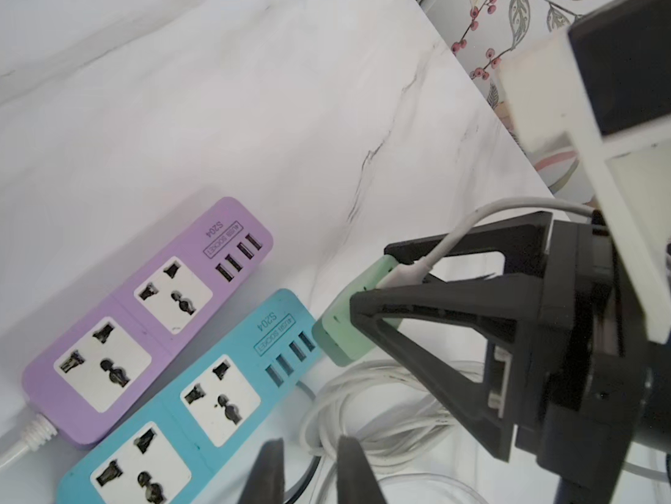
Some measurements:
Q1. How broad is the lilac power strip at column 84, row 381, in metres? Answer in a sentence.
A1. The lilac power strip at column 84, row 381 is roughly 0.047 metres across.

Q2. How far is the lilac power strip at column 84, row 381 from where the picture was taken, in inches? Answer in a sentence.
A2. The z-distance from the camera to the lilac power strip at column 84, row 381 is 7.9 inches.

